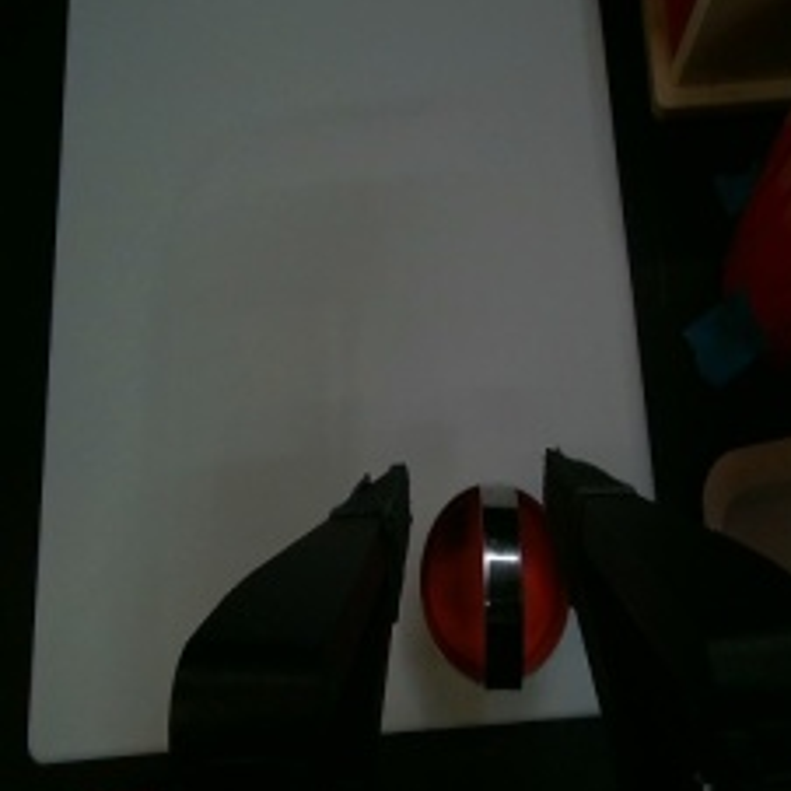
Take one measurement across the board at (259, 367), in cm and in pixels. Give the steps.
Real size ≈ 25.3 cm
Edge pixels: (50, 367), (638, 367)
Apparent size = 638 − 50 = 588 px
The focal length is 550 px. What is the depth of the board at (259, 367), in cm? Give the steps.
Distance = focal length × real size ÷ apparent size = 550 × 25.3 ÷ 588 = 23.7 cm
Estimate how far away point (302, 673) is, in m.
0.07
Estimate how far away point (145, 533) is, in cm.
22.6
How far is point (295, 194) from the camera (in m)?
0.24
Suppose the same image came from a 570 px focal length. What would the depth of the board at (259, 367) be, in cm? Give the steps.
Distance = focal length × real size ÷ apparent size = 570 × 25.3 ÷ 588 = 24.5 cm
